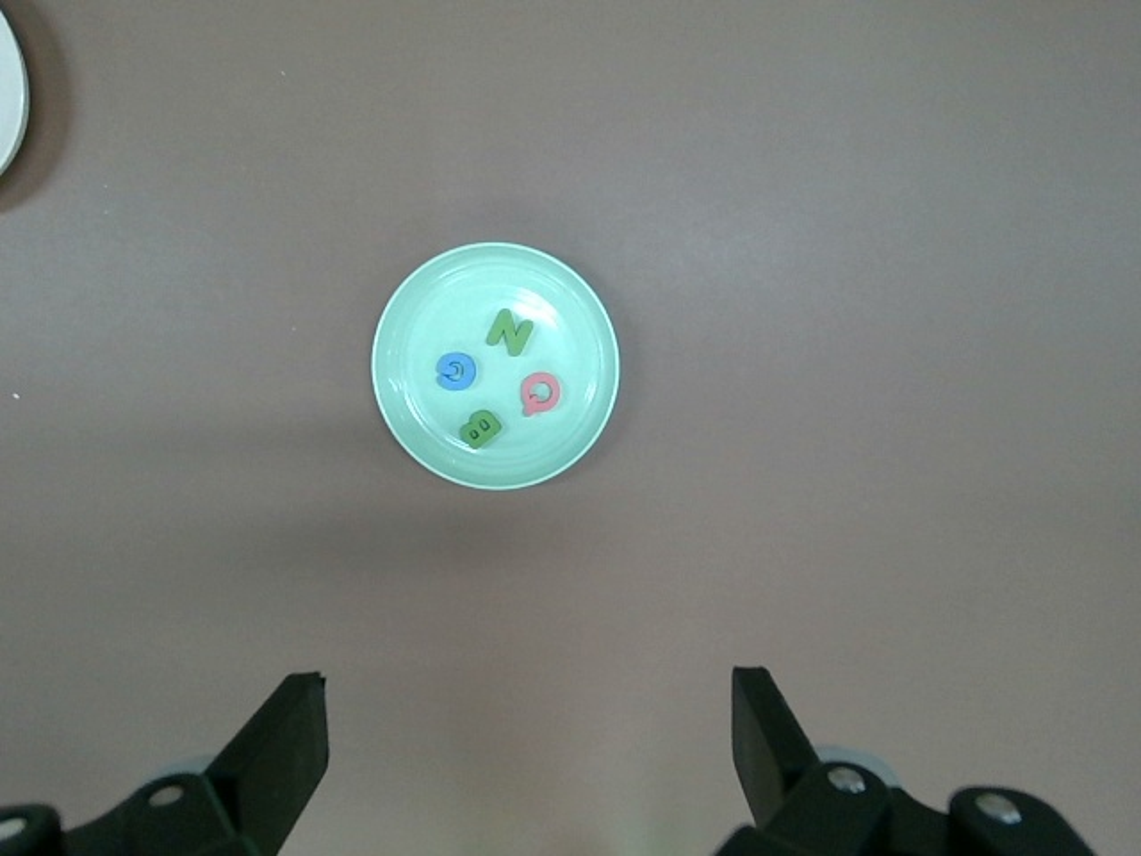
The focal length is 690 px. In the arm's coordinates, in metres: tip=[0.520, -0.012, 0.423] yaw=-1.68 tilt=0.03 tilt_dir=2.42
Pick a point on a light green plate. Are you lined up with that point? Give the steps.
Light green plate: at (496, 346)
Spot straight below the gripper: (566, 431)
Gap right in the picture ≈ -0.056 m
Gap up in the picture ≈ 0.070 m
Picture right, in the arm's axes = (cos(yaw), sin(yaw)) = (cos(-1.68), sin(-1.68)) = (-0.109, -0.994)
Picture up, in the arm's axes = (-sin(yaw), cos(yaw)) = (0.994, -0.109)
Move = gap right × picture right + gap up × picture up = -0.056 × (-0.109, -0.994) + 0.070 × (0.994, -0.109) = (0.076, 0.048) m
New position = tip + move = (0.520, -0.012) + (0.076, 0.048) = (0.596, 0.036) m
Length of the move = √(0.076² + 0.048²) = 0.090 m
Lined up (within 0.02 m)? 0.090 ≥ 0.02, so no
